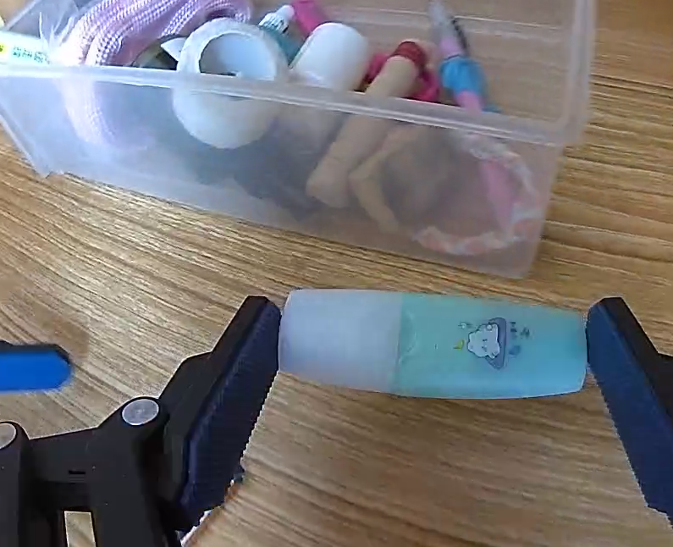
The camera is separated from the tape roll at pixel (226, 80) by 135 millimeters.
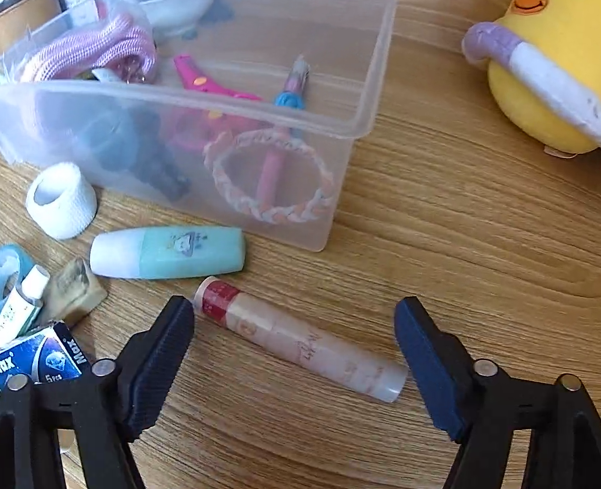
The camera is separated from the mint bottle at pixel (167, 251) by 128 millimeters.
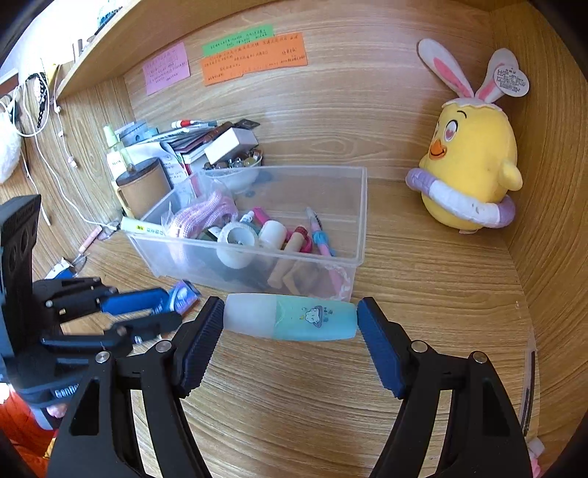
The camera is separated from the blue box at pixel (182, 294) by 166 millimeters.
